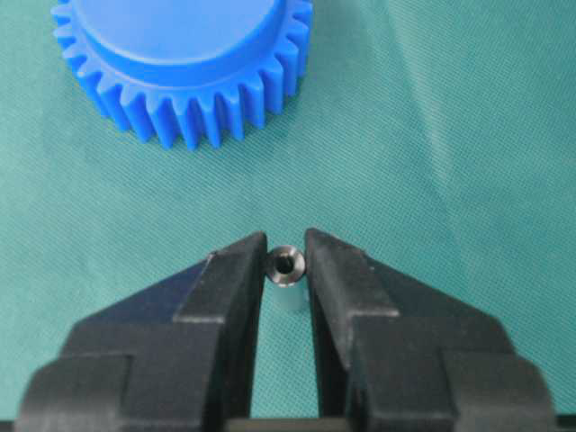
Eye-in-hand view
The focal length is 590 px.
far object the point at [283, 263] vs the point at [88, 372] ... The point at [283, 263].
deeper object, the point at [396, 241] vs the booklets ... Not found.
farther target (the shaft, the point at [377, 182]) ... The point at [377, 182].
Distance (the point at [62, 143], the point at [534, 185]) ... 6.6in.
